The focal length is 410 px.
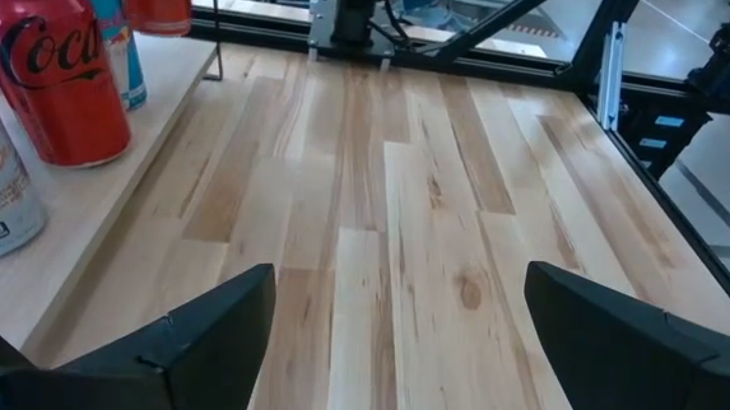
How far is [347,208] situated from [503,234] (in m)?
0.150

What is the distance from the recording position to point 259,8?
694 mm

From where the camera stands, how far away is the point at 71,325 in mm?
265

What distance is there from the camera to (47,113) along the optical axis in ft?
0.876

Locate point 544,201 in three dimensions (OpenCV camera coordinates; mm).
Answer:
(190, -3, 435)

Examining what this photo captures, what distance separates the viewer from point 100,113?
0.289 meters

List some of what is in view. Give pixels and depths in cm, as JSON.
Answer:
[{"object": "cola can", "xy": [66, 73], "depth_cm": 25.8}]

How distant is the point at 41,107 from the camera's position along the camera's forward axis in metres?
0.263

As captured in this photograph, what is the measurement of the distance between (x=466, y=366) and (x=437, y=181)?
20.3 centimetres

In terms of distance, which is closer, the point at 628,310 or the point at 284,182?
the point at 628,310

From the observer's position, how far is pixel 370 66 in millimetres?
612

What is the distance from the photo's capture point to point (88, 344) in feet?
0.845

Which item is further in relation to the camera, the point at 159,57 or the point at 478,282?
the point at 159,57

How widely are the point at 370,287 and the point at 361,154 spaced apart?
17.5 centimetres

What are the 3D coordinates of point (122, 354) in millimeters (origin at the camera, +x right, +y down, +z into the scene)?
(-36, 22, 61)

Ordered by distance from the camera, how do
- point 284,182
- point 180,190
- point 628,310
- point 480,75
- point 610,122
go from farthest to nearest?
point 480,75
point 610,122
point 284,182
point 180,190
point 628,310

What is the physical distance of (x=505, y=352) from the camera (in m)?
0.297

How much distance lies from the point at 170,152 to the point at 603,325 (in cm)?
41.3
